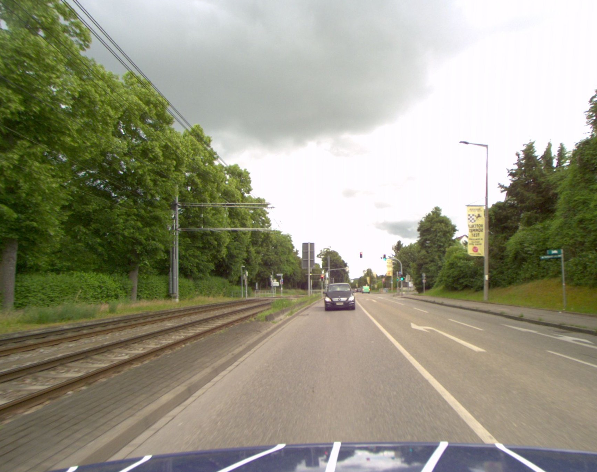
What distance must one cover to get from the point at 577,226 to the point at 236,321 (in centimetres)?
1870

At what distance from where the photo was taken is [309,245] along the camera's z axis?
3060cm

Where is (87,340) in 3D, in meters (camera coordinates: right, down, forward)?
(-6.35, 3.26, 10.13)

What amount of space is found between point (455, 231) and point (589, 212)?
2952 cm

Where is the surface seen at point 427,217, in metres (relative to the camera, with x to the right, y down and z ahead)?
(19.51, -2.77, 46.03)

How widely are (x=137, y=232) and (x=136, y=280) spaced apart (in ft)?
10.6

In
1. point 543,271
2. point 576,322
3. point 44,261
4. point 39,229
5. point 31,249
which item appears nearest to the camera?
point 576,322

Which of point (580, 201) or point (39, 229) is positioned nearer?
point (39, 229)

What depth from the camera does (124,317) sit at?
51.9 feet

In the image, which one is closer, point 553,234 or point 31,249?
point 31,249

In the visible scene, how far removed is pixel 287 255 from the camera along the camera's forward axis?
2966 inches

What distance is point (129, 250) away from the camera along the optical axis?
25.9 m

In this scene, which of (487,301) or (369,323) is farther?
(487,301)

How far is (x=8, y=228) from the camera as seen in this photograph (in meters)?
13.9

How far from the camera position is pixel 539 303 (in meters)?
15.0

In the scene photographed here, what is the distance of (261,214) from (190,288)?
20.6 meters

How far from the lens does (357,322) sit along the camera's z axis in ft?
40.5

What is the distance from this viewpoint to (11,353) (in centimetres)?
911

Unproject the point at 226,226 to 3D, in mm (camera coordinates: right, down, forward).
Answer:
(-6543, -637, 31362)

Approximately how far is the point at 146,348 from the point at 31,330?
5.93 metres

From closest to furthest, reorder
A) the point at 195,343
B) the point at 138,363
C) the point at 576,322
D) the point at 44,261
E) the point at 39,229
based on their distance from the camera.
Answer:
the point at 138,363
the point at 195,343
the point at 576,322
the point at 39,229
the point at 44,261

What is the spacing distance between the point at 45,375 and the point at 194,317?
35.9ft

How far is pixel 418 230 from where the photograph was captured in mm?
45185
